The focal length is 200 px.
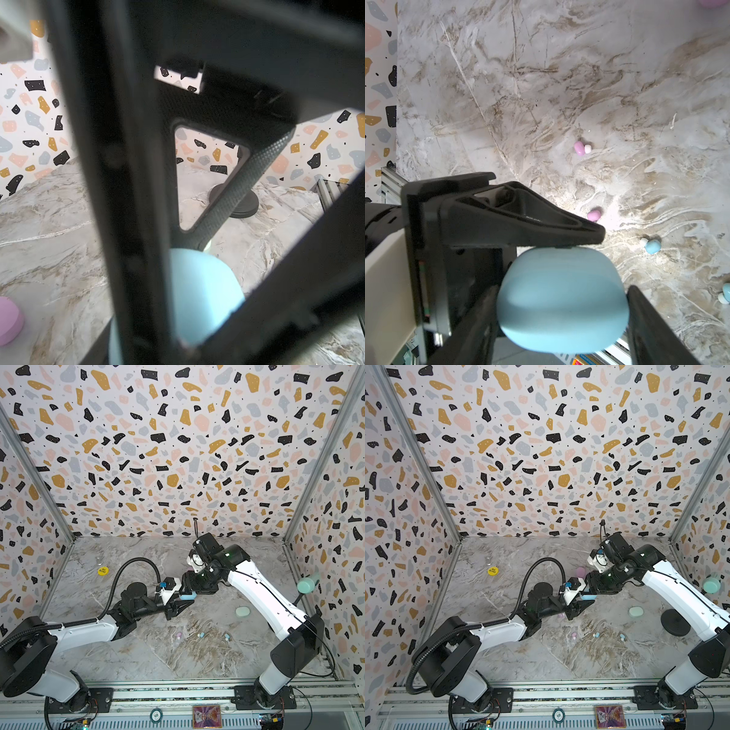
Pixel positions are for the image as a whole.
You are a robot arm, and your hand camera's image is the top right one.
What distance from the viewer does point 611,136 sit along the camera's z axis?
28.6 centimetres

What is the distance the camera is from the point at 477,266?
0.131 meters

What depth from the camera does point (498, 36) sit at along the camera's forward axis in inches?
14.00

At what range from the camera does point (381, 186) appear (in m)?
0.660

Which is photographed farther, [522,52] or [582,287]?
[522,52]

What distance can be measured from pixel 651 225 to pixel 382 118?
2.348ft

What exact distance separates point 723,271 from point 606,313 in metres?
0.257

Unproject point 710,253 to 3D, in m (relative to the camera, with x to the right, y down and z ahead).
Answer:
(0.209, 0.085, 0.246)

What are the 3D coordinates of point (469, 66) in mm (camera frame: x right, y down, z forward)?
(-147, -207, 401)

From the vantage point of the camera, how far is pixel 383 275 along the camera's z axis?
0.097 meters

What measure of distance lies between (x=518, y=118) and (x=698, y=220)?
310 mm

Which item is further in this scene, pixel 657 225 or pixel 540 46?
pixel 540 46

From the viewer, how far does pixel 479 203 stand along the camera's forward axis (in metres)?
0.112

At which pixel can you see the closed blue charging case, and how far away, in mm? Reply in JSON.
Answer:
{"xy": [559, 319], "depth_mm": 87}

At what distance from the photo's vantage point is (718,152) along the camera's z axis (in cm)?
22.5

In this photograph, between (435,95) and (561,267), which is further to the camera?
(435,95)

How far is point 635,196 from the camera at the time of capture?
28.2 cm

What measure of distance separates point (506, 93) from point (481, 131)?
91 mm
